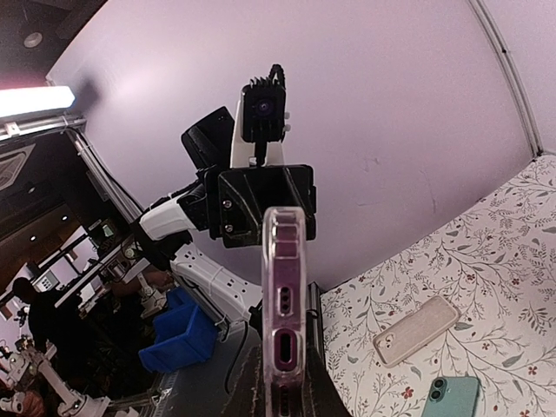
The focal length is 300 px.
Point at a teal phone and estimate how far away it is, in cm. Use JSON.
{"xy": [453, 397], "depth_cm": 28.9}
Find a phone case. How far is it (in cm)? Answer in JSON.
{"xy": [420, 327], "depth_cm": 43.4}
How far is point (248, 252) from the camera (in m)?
0.72
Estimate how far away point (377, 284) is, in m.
0.61
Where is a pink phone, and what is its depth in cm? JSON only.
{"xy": [284, 280], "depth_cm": 7.4}
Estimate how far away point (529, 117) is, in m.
0.55
